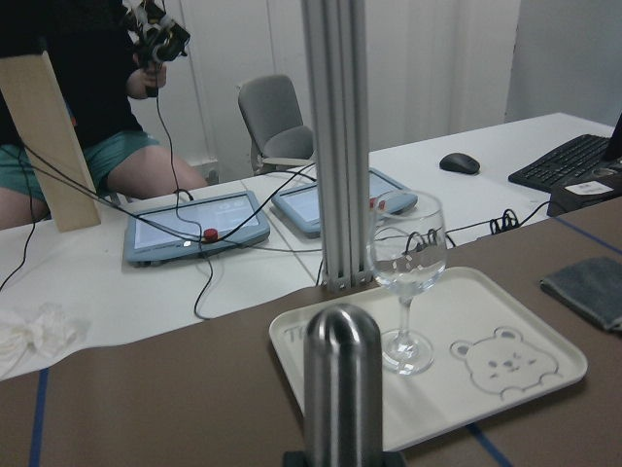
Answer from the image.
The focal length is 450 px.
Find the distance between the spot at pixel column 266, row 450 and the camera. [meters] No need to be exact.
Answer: 0.40 meters
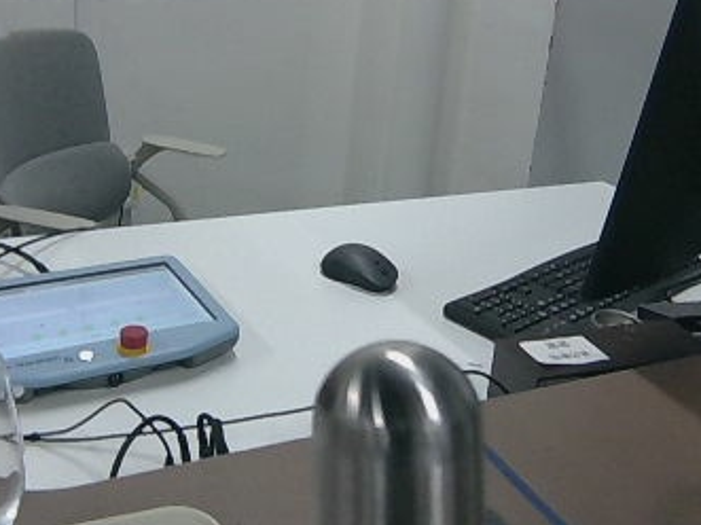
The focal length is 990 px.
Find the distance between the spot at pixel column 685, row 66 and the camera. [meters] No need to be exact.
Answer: 0.89 meters
